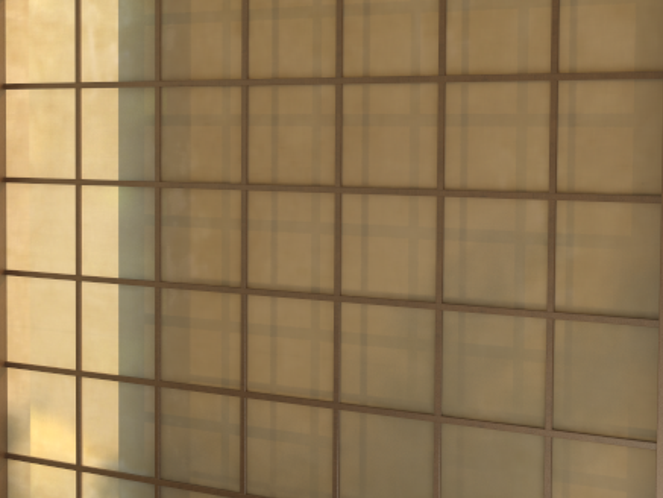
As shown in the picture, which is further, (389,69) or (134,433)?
(134,433)

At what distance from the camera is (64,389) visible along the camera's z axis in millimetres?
3531

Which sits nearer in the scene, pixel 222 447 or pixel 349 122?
pixel 349 122

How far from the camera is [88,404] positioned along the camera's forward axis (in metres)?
3.49

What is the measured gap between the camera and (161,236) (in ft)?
11.0

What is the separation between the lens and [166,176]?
332 centimetres

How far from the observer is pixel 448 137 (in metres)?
2.95

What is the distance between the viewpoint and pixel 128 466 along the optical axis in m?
3.45

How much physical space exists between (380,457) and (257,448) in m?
0.33

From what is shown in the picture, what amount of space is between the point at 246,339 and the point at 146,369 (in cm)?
32

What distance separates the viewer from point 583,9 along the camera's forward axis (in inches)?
110

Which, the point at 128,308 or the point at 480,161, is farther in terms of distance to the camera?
the point at 128,308

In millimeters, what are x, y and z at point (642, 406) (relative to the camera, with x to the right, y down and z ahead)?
(632, 319, 2793)

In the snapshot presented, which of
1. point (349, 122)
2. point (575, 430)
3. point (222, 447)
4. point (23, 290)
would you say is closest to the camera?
point (575, 430)

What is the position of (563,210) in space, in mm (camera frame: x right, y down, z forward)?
(484, -82, 2841)

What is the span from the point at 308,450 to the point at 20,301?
0.94 meters

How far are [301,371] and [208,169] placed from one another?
0.54 m

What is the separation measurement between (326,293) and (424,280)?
0.25 meters

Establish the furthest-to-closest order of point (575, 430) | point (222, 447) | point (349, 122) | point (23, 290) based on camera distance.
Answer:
1. point (23, 290)
2. point (222, 447)
3. point (349, 122)
4. point (575, 430)

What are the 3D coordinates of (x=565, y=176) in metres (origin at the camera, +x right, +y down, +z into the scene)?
(0.49, -0.15, 2.83)

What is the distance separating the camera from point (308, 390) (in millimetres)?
3170

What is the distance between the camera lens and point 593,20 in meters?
2.78

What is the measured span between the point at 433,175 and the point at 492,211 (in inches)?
6.3
